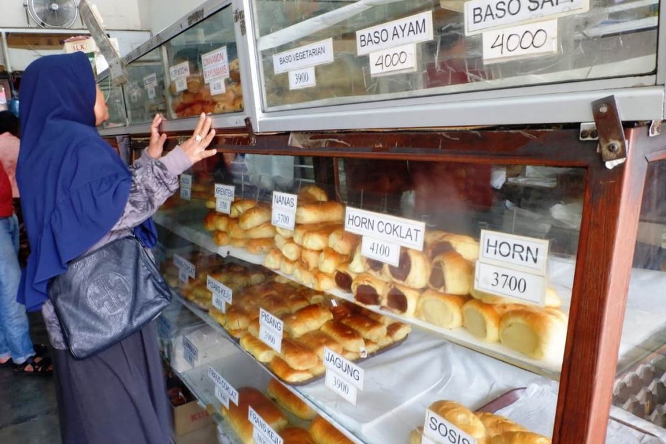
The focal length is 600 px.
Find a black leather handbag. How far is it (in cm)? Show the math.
Location: (107, 296)
Edge pixels: (63, 333), (151, 259)
Size in the image = √((151 - 63)² + (333 - 259)²) = 115 px
True size ≈ 28.7 cm
Depth = focal length · true size / size in the image = 600 · 28.7 / 115 = 149.7 cm
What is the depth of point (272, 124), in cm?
122.8
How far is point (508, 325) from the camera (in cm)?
97.4
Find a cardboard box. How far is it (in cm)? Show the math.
Location: (190, 418)
Edge pixels: (173, 423), (207, 413)
Size in the image = √((207 - 173)² + (423 - 413)²) = 35 px
True size ≈ 12.9 cm
Depth = focal length · true size / size in the image = 600 · 12.9 / 35 = 221.1 cm
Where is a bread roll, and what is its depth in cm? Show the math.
Location: (534, 331)
Edge pixels: (499, 326), (565, 337)
Size in the image = √((565 - 499)² + (337 - 326)²) = 67 px
True size ≈ 10.3 cm
Depth = focal length · true size / size in the image = 600 · 10.3 / 67 = 92.2 cm
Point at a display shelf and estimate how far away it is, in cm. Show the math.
Location: (452, 336)
Edge pixels: (155, 220), (558, 376)
Size in the image = √((558 - 155)² + (376 - 220)²) = 432 px
True size ≈ 74.3 cm
Depth = focal length · true size / size in the image = 600 · 74.3 / 432 = 103.2 cm
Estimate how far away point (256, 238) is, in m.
1.61
